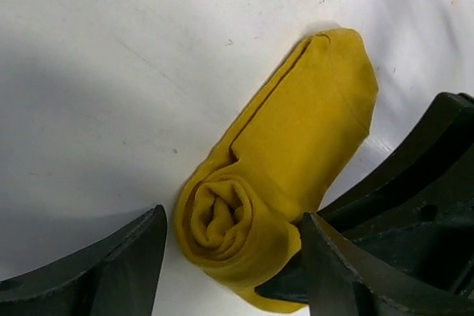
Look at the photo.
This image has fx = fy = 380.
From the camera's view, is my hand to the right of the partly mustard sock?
No

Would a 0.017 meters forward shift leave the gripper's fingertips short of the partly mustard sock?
Yes

